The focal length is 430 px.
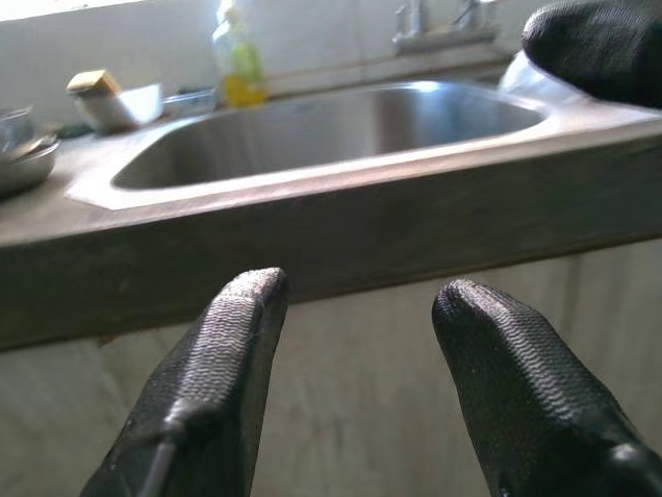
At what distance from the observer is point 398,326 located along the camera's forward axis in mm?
354

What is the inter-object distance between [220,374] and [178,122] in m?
0.693

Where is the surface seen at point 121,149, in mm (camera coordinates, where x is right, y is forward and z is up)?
(-271, 547, 128)

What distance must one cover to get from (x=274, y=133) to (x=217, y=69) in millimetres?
158

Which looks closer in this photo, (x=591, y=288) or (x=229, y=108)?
(x=591, y=288)

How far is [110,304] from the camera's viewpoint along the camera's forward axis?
0.995 feet

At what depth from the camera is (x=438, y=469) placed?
455 millimetres

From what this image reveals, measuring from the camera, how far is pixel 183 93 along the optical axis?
76.4 centimetres

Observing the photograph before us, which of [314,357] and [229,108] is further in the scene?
[229,108]

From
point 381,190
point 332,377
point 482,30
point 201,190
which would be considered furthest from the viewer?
point 482,30

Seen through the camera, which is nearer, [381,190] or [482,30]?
[381,190]

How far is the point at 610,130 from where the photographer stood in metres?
0.300

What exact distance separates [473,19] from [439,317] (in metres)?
0.698

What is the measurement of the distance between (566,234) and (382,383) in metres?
0.199

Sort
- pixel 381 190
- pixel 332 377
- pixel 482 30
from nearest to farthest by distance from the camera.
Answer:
pixel 381 190 → pixel 332 377 → pixel 482 30

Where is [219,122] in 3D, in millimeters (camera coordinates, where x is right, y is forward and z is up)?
(-186, 705, 210)

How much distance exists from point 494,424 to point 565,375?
0.017m

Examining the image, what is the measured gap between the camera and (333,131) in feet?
2.490

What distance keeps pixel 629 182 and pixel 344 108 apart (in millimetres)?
526

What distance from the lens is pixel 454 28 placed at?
2.174 feet

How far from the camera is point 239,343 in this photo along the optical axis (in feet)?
0.219

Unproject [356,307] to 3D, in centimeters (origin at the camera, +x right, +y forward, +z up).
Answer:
(2.0, 34.0, -4.7)

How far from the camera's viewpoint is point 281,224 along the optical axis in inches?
11.16
